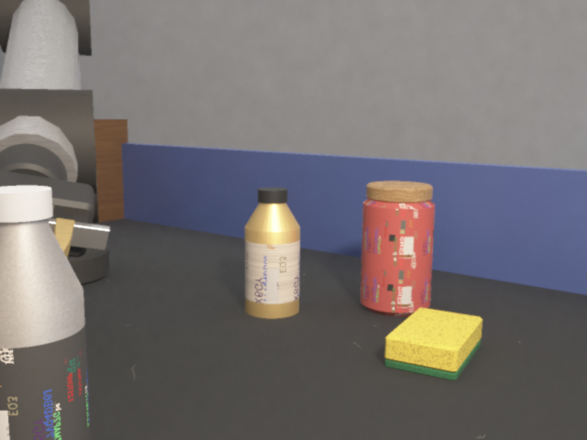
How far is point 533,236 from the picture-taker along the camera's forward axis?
2.504ft

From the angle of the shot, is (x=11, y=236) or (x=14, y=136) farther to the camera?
(x=14, y=136)

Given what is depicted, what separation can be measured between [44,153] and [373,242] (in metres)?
0.32

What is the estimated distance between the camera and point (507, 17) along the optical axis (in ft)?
10.32

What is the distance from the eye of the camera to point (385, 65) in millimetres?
3372

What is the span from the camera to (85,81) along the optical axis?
3.98m

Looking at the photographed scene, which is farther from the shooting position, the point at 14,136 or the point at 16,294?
the point at 14,136

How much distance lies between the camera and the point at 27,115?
531mm

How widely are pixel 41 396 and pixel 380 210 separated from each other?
0.41 meters

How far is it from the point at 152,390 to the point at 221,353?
8.5 centimetres

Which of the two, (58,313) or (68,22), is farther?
(68,22)

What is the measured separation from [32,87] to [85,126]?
0.262 ft

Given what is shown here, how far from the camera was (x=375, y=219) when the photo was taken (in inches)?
25.19

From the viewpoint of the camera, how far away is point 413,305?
25.40 inches

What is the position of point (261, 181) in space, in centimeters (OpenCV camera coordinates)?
(-4.9, -5.9, 100.1)

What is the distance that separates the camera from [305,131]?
3.57 metres

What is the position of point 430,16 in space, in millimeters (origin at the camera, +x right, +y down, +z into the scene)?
(695, -1030, 3261)
